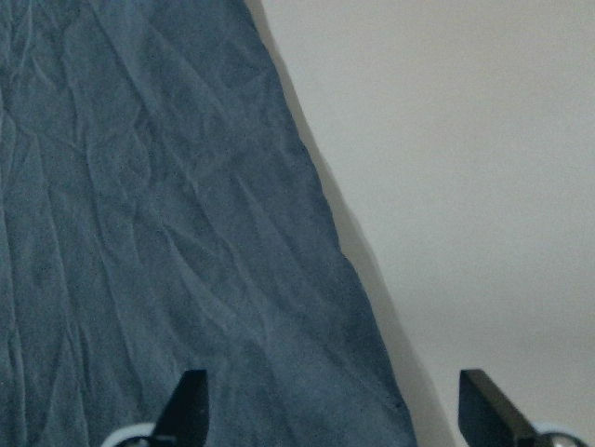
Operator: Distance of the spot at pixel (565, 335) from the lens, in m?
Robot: approx. 0.177 m
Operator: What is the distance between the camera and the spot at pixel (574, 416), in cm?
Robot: approx. 17.2 cm
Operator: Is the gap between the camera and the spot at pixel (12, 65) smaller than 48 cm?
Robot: yep
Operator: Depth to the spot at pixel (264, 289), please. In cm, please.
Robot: approx. 20.8 cm
